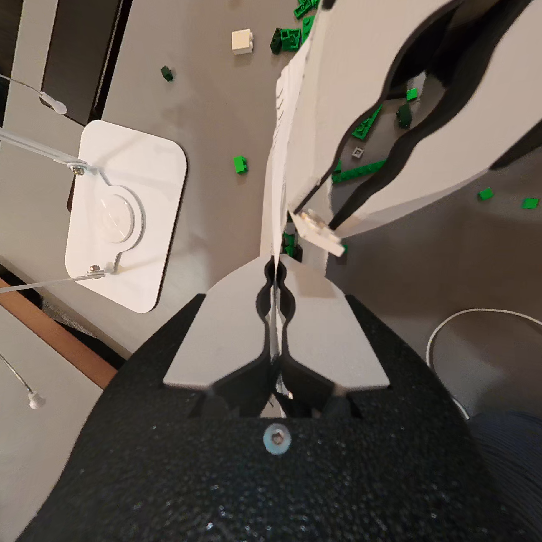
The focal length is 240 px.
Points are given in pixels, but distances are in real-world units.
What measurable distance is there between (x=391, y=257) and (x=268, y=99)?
0.675 feet

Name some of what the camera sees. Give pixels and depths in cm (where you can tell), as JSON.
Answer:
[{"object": "white cable", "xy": [429, 349]}, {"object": "grey table", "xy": [206, 82], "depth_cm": 26.7}]

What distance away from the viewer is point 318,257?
131 millimetres

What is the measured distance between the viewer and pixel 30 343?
336mm

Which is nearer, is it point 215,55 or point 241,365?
point 241,365

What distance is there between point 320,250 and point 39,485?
1.899 feet

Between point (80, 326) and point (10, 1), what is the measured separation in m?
2.003

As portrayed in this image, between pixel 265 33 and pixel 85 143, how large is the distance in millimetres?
263

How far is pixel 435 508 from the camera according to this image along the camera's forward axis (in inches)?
1.57

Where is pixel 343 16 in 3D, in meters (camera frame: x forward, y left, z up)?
(0.062, -0.019, 0.066)

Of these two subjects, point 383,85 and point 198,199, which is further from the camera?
point 198,199

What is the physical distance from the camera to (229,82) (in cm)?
26.0

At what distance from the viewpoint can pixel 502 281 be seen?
207 mm

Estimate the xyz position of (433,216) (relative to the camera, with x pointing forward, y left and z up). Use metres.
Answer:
(0.218, -0.151, 0.051)

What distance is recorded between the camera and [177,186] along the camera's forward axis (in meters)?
0.290

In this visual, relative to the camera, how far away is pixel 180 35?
269 mm

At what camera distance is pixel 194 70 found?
0.885 feet

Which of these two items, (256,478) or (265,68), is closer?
(256,478)
